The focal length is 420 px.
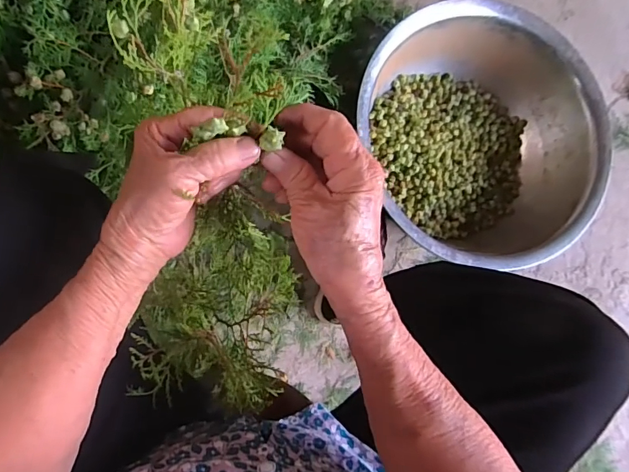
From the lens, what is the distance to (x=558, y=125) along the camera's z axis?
829mm

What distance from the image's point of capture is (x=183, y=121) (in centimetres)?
25.9

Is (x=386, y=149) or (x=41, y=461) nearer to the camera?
(x=41, y=461)

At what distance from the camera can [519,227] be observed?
2.661 feet

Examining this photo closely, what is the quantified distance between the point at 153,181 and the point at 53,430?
0.528 feet

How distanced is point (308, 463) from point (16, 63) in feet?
2.060

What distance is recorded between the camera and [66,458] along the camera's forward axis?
26.0 centimetres

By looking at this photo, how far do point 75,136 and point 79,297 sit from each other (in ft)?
1.424

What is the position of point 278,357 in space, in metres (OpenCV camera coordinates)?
(-0.067, 0.217, 0.748)

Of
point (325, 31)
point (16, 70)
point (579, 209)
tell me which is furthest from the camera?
point (579, 209)

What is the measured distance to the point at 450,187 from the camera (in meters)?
0.827

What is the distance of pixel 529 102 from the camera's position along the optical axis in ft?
2.807

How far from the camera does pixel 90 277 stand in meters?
0.247

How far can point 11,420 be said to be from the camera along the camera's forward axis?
0.225 m

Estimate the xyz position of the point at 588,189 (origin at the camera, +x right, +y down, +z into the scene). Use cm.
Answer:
(45.6, -7.9, 77.8)

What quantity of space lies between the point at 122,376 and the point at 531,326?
39.7 centimetres

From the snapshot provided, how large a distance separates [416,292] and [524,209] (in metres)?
0.369

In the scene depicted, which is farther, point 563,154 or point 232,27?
point 563,154

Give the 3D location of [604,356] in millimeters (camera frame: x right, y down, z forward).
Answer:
(258, 109, 417)

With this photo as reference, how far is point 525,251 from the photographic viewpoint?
2.456 feet

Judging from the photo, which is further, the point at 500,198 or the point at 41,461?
the point at 500,198

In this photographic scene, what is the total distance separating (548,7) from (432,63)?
33.2 centimetres

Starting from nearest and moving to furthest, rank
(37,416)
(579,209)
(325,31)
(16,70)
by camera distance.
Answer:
(37,416) < (16,70) < (325,31) < (579,209)
